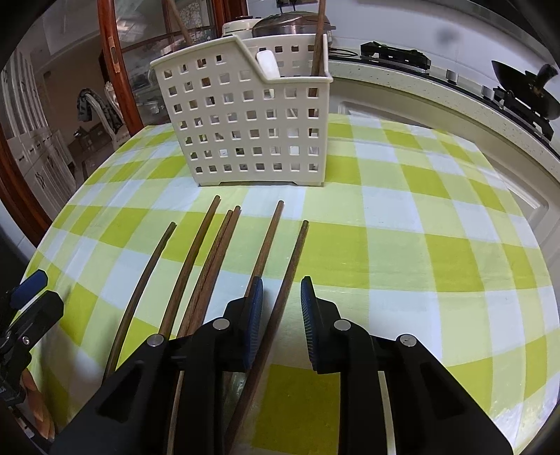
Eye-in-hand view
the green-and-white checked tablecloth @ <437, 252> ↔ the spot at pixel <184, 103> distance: 10 inches
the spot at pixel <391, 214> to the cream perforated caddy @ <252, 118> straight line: 6 inches
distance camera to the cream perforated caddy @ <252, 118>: 6 inches
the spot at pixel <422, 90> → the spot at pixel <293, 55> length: 12 inches
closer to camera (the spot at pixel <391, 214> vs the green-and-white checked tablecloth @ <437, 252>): The green-and-white checked tablecloth @ <437, 252>
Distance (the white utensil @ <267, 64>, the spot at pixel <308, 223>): 6 inches
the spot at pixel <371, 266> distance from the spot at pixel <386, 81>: 16 inches
